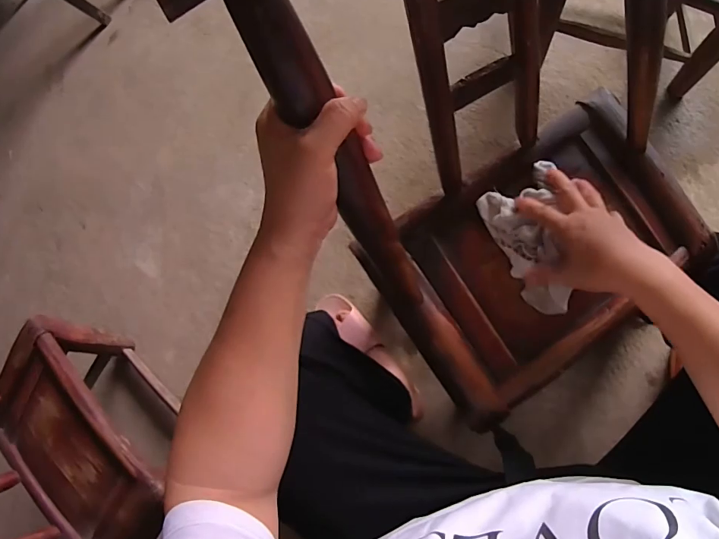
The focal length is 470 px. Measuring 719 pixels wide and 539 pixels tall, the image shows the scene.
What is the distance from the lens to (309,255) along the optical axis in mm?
323

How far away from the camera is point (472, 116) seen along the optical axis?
826 mm

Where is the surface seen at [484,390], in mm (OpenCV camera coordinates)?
(126, 125, 457)

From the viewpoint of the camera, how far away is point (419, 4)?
291 mm

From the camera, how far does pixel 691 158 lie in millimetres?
750

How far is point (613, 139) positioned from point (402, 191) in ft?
1.430

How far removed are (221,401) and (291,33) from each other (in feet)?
0.765

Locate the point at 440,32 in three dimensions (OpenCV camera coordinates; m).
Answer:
(0.056, -0.180, 0.318)

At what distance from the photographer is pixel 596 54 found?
79.4cm

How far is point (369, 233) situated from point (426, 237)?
0.154 metres

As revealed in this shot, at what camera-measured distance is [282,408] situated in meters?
0.321

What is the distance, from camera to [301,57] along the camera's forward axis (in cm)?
26.1

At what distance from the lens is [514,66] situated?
0.386 m

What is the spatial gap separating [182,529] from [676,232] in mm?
567

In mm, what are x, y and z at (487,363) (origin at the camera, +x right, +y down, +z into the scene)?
(134, 100, 474)

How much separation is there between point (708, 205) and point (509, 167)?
562 millimetres

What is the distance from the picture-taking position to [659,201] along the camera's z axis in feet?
1.500
